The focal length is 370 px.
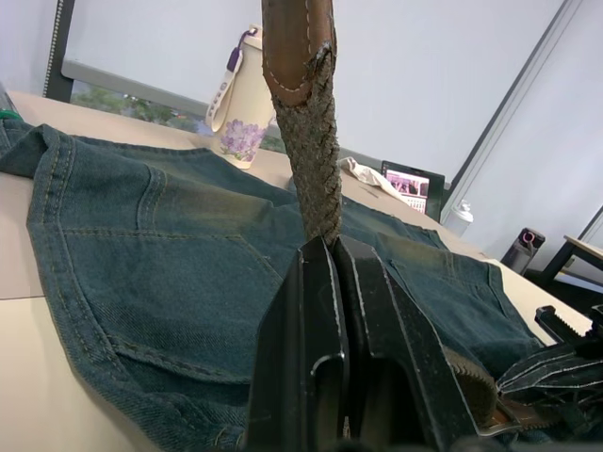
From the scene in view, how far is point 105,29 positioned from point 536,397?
746 mm

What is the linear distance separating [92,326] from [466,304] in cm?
38.2

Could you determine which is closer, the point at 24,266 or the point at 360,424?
the point at 360,424

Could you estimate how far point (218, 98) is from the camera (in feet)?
1.621

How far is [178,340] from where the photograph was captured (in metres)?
0.193

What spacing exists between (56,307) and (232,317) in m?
0.094

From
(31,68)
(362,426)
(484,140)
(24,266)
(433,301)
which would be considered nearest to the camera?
(362,426)

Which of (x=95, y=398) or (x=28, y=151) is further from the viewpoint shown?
(x=28, y=151)

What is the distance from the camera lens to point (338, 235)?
0.091 metres

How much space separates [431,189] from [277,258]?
3.107ft

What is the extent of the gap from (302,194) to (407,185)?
1017mm

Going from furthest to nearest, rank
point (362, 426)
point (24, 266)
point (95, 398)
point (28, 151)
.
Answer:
point (28, 151), point (24, 266), point (95, 398), point (362, 426)

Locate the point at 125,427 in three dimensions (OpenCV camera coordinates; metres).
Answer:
(-0.071, 0.082, 0.148)

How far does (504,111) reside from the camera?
4.747ft

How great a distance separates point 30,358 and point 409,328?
167 millimetres

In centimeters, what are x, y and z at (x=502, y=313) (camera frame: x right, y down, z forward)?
(24.6, 10.8, 44.8)

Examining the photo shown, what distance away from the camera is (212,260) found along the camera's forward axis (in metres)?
0.279

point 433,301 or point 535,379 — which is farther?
point 433,301

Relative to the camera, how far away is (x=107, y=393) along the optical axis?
15.5cm

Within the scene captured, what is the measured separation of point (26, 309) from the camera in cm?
17.6

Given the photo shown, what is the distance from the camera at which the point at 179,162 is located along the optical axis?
432mm

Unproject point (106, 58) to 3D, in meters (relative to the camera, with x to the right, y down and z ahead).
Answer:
(-0.336, -0.286, 0.632)

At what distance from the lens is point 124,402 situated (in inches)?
6.05
